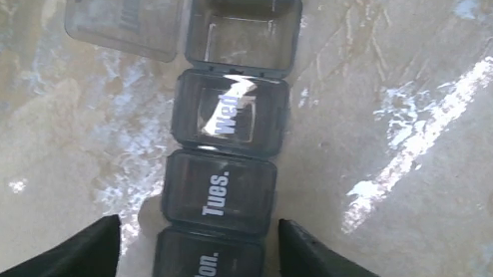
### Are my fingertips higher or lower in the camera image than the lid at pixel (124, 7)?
The fingertips are lower in the camera image.

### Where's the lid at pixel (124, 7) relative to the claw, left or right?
Pretty sure it's left.

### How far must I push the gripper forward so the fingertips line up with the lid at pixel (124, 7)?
I'd say 4.0 centimeters.

